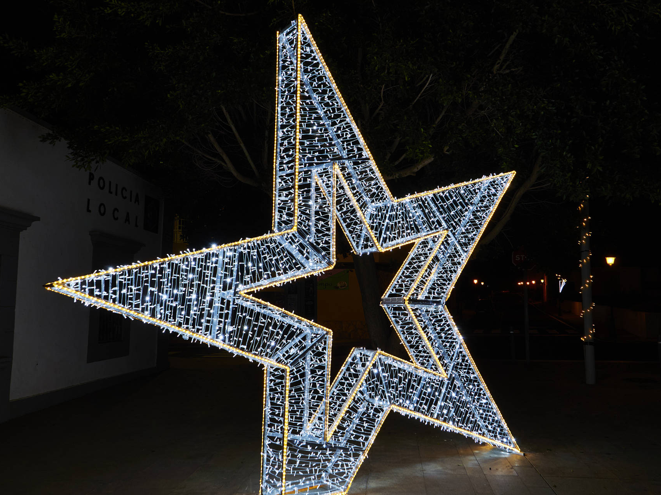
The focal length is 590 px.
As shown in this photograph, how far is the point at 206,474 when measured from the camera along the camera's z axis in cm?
553

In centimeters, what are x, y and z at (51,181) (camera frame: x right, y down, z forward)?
(-426, -102, 910)

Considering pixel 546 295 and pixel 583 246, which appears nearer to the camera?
pixel 583 246

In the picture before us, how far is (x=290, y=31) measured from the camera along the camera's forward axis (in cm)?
518

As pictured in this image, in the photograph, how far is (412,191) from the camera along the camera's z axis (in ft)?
36.0

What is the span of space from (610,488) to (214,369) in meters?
9.72

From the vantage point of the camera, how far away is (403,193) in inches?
428

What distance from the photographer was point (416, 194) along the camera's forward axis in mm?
5533

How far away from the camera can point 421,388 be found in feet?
18.1

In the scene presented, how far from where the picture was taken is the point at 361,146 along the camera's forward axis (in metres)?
5.29

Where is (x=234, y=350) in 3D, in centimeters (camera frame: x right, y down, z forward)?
(-73, 79, 453)

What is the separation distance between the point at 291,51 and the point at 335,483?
3720 mm

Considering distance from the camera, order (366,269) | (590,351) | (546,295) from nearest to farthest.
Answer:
(366,269) → (590,351) → (546,295)

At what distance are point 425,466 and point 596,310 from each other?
2484 centimetres

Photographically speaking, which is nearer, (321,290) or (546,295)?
(321,290)

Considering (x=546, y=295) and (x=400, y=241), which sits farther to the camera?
(x=546, y=295)

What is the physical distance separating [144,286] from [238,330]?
778 mm

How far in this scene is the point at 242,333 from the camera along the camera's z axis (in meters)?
4.57

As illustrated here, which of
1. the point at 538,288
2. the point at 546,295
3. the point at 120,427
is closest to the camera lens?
the point at 120,427

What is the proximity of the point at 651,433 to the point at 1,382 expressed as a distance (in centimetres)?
819

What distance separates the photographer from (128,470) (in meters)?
5.66

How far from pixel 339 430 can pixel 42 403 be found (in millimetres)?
5666

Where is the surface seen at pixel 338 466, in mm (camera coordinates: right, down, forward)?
(64, 1857, 5007)
